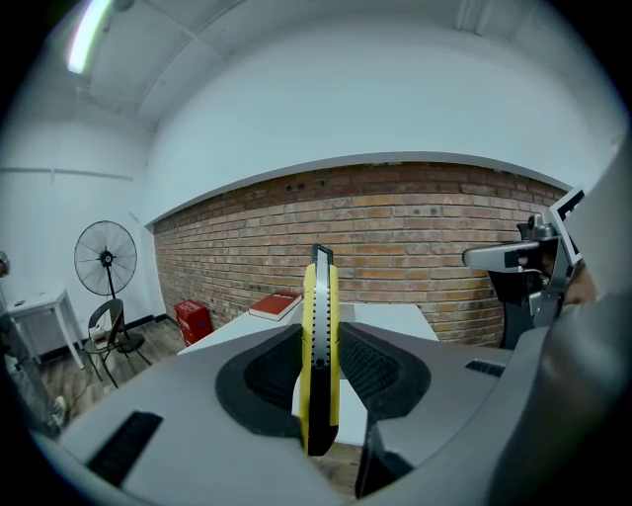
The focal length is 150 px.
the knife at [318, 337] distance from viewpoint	98 millimeters
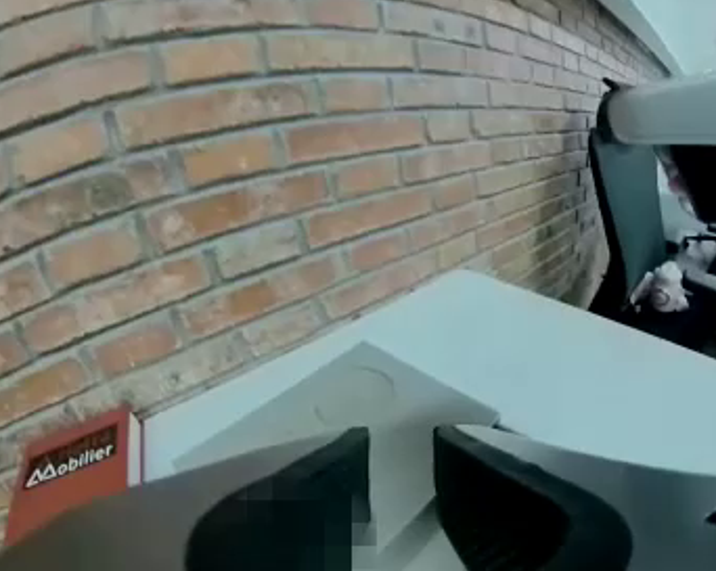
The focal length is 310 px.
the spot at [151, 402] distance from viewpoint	364 millimeters
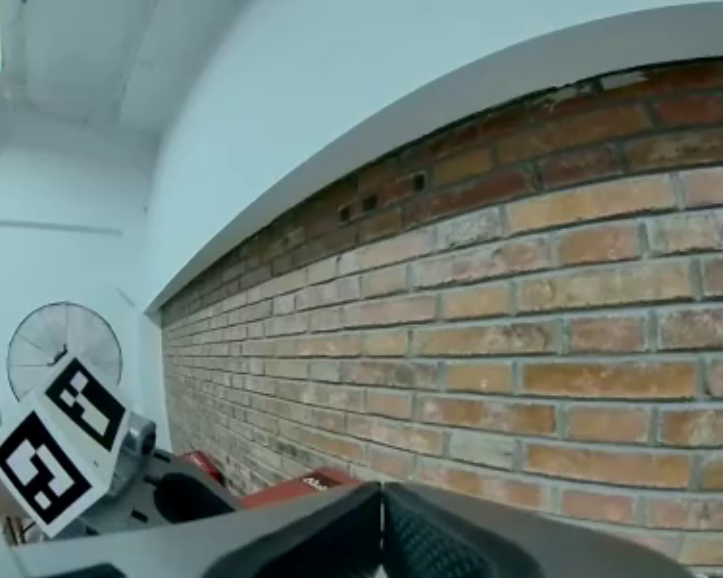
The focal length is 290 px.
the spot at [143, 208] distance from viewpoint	2189 millimeters
